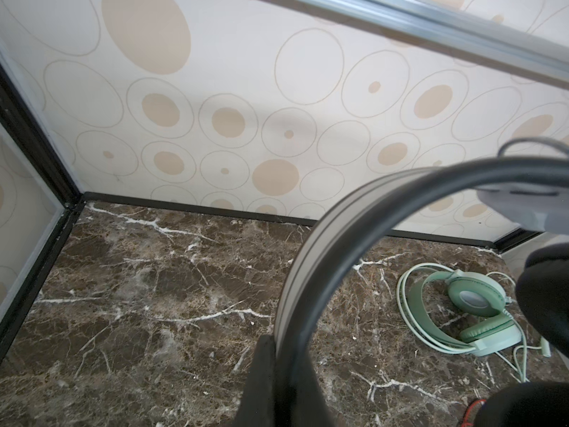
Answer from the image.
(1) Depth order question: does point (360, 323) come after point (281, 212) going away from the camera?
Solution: no
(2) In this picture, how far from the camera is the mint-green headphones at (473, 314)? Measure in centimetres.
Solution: 55.8
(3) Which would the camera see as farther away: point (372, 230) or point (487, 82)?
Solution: point (487, 82)
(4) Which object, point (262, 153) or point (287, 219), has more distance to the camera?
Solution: point (287, 219)
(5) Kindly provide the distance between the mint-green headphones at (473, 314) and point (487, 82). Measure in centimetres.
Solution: 45.9
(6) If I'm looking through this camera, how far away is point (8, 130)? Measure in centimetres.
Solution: 36.7
